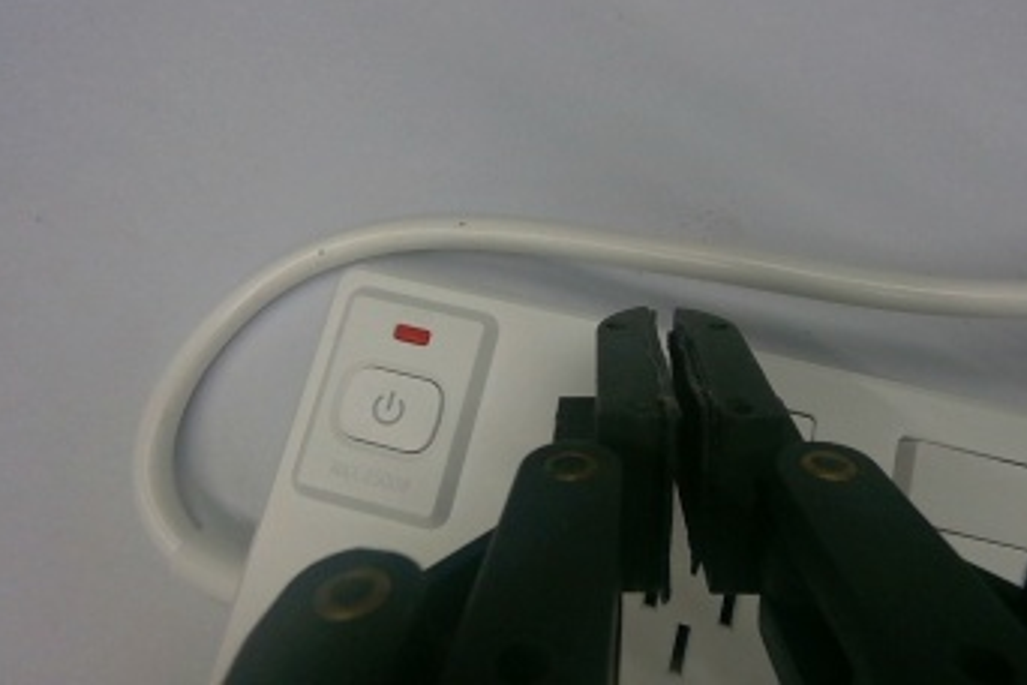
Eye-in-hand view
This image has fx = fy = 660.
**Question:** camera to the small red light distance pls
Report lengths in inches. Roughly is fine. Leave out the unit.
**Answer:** 5

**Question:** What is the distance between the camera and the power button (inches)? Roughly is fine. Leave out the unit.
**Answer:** 5

